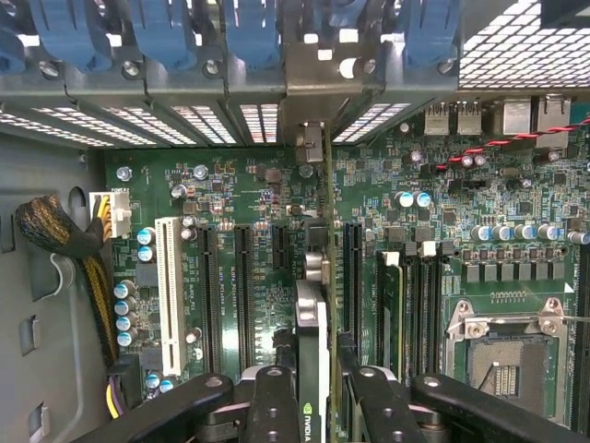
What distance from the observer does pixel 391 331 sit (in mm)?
198

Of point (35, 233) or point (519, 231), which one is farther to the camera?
point (519, 231)

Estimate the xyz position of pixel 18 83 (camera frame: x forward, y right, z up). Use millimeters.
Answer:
(91, -70, 36)

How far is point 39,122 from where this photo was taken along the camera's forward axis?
0.395 feet

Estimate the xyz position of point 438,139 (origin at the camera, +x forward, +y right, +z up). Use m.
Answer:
(0.206, 0.082, 0.049)

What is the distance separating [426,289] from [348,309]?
4.7 centimetres

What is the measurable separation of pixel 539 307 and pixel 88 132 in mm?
259

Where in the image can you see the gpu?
[312, 314]

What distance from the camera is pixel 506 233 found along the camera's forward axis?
208mm

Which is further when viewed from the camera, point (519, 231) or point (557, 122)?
point (519, 231)

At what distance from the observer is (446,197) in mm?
210

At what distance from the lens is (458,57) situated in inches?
3.81

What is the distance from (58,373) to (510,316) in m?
0.244

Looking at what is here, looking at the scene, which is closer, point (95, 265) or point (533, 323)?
point (95, 265)

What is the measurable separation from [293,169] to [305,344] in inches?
4.01

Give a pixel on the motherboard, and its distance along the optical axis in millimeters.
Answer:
[230,195], 204 millimeters

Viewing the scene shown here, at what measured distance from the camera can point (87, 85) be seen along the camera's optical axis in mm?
91

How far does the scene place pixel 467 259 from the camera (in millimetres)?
213

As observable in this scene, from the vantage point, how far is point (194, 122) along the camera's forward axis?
13.2 centimetres
